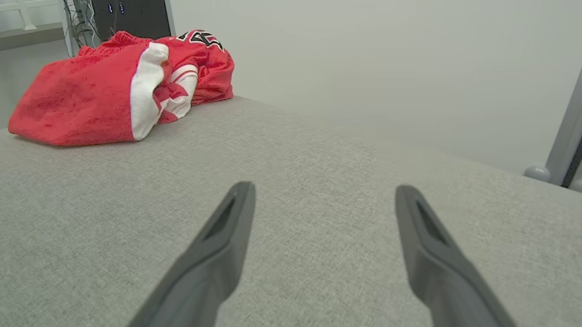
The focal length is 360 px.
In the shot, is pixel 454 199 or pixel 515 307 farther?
pixel 454 199

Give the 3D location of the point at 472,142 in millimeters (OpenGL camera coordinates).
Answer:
(322, 38, -604)

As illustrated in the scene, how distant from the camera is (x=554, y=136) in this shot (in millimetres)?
513

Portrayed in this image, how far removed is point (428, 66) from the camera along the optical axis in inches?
23.75

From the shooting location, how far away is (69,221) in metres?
0.270

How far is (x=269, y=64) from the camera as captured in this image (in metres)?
0.851

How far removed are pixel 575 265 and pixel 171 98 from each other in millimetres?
421

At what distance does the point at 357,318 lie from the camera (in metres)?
0.180

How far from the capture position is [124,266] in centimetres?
22.6

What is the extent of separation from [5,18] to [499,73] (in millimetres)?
3047

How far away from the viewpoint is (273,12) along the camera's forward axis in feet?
2.566

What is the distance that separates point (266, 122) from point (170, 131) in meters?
0.108

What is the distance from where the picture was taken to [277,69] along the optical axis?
33.19 inches

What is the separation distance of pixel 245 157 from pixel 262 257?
139mm

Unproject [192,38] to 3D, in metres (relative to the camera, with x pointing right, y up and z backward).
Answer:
(-0.138, 0.177, -0.524)

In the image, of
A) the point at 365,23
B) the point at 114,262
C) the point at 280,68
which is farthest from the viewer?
the point at 280,68

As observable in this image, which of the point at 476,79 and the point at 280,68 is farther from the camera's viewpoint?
the point at 280,68

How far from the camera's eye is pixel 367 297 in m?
0.191

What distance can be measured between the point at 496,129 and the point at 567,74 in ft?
0.423

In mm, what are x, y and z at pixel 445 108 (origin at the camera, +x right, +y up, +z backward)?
(275, 99, -612)

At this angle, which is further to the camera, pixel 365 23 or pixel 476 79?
pixel 365 23

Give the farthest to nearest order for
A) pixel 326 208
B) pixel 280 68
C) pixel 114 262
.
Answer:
pixel 280 68
pixel 326 208
pixel 114 262

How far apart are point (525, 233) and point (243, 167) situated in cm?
23.2
